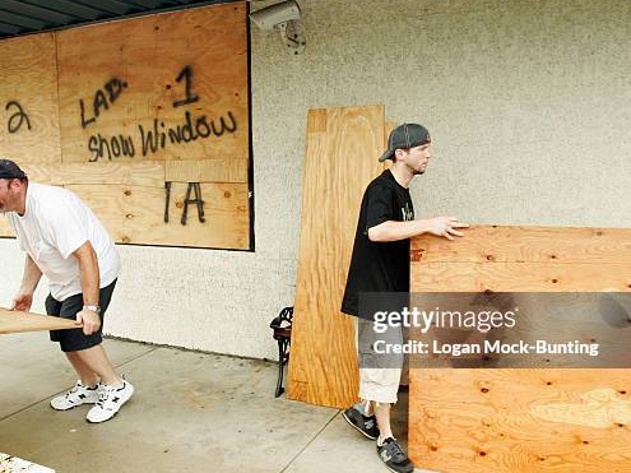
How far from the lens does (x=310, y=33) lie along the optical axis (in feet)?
14.2

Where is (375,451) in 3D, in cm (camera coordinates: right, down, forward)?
(36, 132, 331)

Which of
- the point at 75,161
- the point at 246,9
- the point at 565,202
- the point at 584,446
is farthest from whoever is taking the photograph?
the point at 75,161

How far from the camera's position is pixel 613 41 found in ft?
11.7

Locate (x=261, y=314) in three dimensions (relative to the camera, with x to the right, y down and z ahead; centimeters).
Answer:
(-47, 69, 474)

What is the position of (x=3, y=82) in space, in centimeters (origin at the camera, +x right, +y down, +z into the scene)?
(-339, -168, 574)

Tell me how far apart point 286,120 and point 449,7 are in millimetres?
1470

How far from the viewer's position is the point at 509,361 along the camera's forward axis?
3.01 meters

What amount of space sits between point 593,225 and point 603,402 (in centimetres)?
136

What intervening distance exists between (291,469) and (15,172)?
2355mm

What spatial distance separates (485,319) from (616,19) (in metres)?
2.08

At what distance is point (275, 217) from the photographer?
4585mm

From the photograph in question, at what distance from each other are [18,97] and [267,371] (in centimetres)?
397

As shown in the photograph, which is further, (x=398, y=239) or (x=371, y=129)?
(x=371, y=129)

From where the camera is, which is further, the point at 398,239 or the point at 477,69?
the point at 477,69

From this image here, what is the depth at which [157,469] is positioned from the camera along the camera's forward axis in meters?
3.10

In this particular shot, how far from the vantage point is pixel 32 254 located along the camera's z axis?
11.2 feet

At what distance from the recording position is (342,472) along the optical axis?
3088 millimetres

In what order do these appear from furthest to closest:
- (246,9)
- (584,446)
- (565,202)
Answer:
(246,9)
(565,202)
(584,446)

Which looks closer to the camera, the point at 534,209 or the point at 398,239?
the point at 398,239

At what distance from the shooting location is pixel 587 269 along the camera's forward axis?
2836 millimetres

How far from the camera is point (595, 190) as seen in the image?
3.68 meters

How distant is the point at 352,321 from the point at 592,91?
2.20 m
